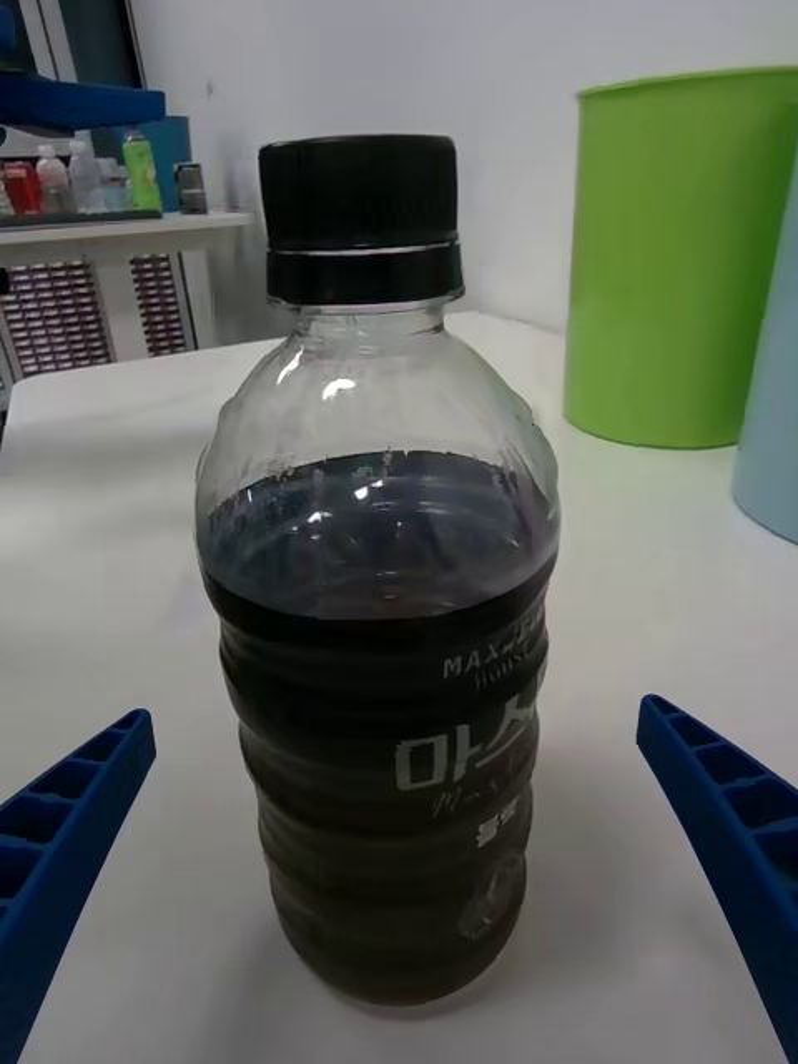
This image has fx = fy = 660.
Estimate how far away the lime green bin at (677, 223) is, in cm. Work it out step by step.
Actual size ≈ 21.7 cm
Edge pixels: (671, 446), (691, 76)
Apparent size = √((691 − 671)² + (446 − 76)²) = 371 px
Depth = focal length × actual size ÷ apparent size = 660 × 21.7 ÷ 371 = 38.6 cm
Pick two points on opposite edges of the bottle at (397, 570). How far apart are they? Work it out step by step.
Actual size ≈ 6.0 cm
Edge pixels: (201, 570), (551, 570)
Apparent size = 551 − 201 = 350 px
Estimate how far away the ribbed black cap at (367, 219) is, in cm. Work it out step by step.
Actual size ≈ 2.8 cm
Edge pixels: (267, 224), (457, 215)
Apparent size = √((457 − 267)² + (224 − 215)²) = 190 px
Depth = focal length × actual size ÷ apparent size = 660 × 2.8 ÷ 190 = 9.7 cm
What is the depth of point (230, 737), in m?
0.237
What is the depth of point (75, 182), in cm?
147.7
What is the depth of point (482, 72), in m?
0.795
